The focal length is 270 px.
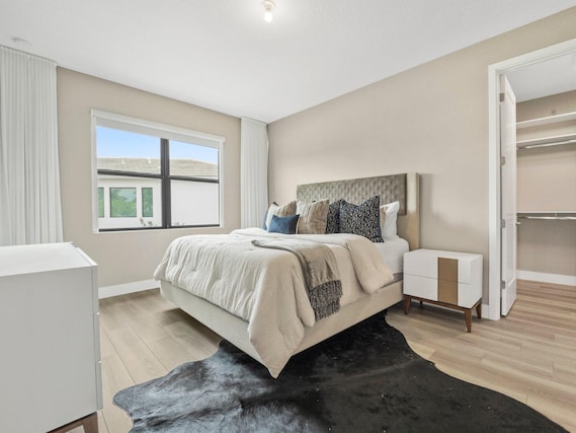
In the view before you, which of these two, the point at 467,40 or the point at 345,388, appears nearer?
the point at 345,388

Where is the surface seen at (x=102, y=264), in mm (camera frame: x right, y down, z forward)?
(-2207, 569, 3395)

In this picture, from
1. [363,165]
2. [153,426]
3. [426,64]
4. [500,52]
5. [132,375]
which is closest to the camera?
[153,426]

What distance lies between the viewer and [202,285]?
217cm

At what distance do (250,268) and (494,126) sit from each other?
8.26 ft

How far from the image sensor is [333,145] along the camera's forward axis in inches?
154

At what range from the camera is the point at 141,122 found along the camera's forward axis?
144 inches

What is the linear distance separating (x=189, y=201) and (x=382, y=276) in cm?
314

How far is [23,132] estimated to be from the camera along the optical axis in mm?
2866

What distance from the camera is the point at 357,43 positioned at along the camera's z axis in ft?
8.42

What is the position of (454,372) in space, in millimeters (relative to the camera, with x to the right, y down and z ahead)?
(1043, 975, 1667)

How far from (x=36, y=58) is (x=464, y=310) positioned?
4.76m

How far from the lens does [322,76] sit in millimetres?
3245

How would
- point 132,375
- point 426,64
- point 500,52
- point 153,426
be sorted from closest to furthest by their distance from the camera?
point 153,426
point 132,375
point 500,52
point 426,64

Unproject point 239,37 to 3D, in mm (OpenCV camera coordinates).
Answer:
(-435, -1633, 2522)

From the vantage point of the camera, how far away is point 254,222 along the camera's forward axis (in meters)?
4.81

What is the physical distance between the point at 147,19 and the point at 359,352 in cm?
311

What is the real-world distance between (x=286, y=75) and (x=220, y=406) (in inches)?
126

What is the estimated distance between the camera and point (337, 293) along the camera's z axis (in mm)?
1909

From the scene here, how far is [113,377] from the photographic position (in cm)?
177

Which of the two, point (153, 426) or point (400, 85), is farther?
point (400, 85)

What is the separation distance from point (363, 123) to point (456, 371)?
2.85 meters

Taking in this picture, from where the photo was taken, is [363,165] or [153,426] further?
[363,165]
